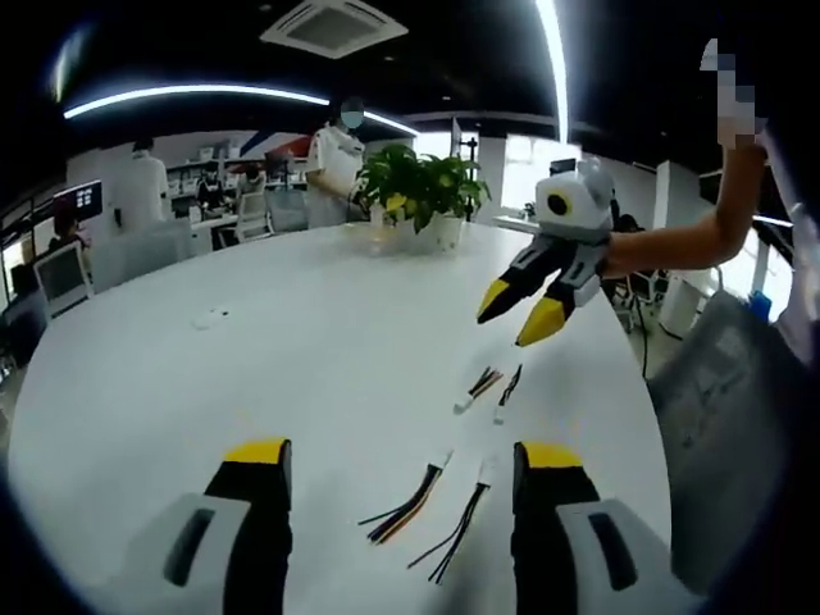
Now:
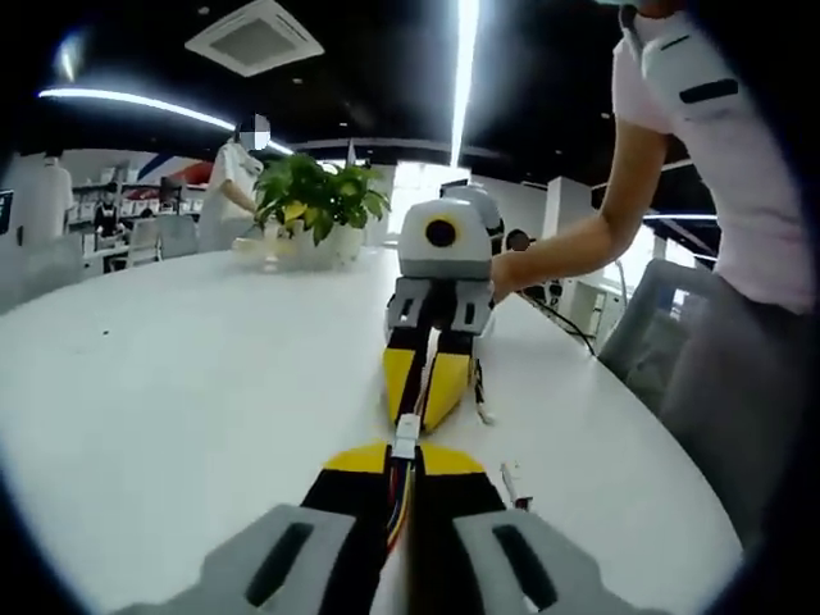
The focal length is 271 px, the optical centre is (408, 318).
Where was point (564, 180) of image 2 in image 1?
[672, 165]
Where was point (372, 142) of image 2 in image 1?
[477, 115]
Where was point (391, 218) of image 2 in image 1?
[504, 193]
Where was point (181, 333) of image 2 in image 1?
[291, 315]
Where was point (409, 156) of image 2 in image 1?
[517, 130]
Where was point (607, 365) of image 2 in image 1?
[654, 389]
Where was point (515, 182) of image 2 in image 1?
[626, 162]
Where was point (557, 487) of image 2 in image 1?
hidden
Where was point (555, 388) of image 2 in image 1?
[582, 404]
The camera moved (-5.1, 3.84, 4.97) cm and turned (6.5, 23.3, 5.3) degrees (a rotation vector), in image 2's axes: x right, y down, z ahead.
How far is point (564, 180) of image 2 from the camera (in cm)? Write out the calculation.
Same point in image 1: (672, 165)
Lens distortion: too large to triangulate
Depth by eye ~ 390.1 cm
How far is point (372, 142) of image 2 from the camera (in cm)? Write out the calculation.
Same point in image 1: (477, 115)
Lens distortion: too large to triangulate
Depth by eye ~ 443.3 cm
